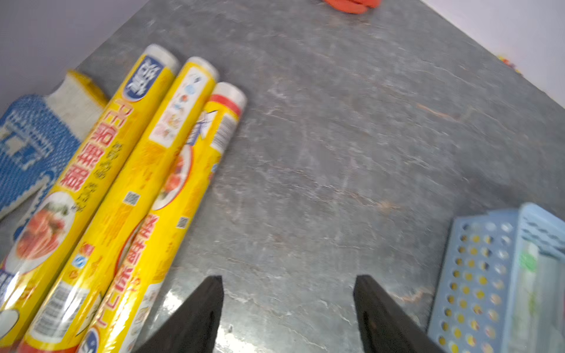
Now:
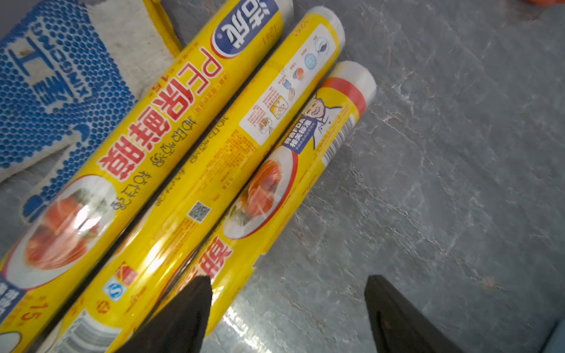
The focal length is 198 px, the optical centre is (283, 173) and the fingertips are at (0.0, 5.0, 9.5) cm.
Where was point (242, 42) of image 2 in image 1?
[144, 90]
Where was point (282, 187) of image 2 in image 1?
[185, 169]
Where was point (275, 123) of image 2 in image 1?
[175, 132]
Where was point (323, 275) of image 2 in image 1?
[247, 231]
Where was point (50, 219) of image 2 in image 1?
[31, 226]
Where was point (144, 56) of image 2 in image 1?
[86, 117]
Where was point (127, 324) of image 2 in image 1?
[91, 284]
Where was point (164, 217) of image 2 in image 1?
[108, 207]
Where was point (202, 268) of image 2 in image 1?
[141, 235]
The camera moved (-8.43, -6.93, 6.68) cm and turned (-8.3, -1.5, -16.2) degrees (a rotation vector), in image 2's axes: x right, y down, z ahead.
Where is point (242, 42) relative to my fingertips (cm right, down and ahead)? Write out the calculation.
Match in image 1: (144, 90)
Lens distortion: small
Corrected for the turn = (144, 90) rotated by (8.3, 1.5, 16.2) degrees = (174, 17)
Parallax in x = 174 − 242 = -68 px
Pixels from centre = 174 − 283 = -109 px
Depth = (focal length × move right − pixels from centre × move ahead) / parallax = (198 × (-8.43) − (-109) × 6.68) / (-68) = (-1669.14 − (-728.12)) / (-68) = -941.02 / (-68) = 13.8 cm
Right of the camera ≈ -2.9 cm
Down from the camera ≈ -8.5 cm
From the fingertips = (right, down, depth) − fingertips = (-2.9, -8.5, 13.8) − (0.0, 5.0, 9.5) = (-2.9, -13.5, 4.3) cm
Would the fingertips close on that exact spot? no
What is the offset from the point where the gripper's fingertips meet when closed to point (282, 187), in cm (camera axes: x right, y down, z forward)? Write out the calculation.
Match in image 1: (185, 169)
Lens distortion: small
Corrected for the turn = (185, 169) rotated by (8.3, 1.5, 16.2) degrees = (198, 114)
Parallax in x = 198 − 282 = -84 px
Pixels from centre = 198 − 283 = -85 px
Depth = (focal length × move right − pixels from centre × move ahead) / parallax = (198 × (-8.43) − (-85) × 6.68) / (-84) = (-1669.14 − (-567.8)) / (-84) = -1101.34 / (-84) = 13.1 cm
Right of the camera = (x − centre x) × depth / focal length = (282 − 283) × 13.1 / 198 = -0.1 cm
Down from the camera = (y − centre y) × depth / focal length = (187 − 173) × 13.1 / 198 = 0.9 cm
From the fingertips = (right, down, depth) − fingertips = (-0.1, 0.9, 13.1) − (0.0, 5.0, 9.5) = (-0.1, -4.1, 3.6) cm
Would the fingertips close on that exact spot? no
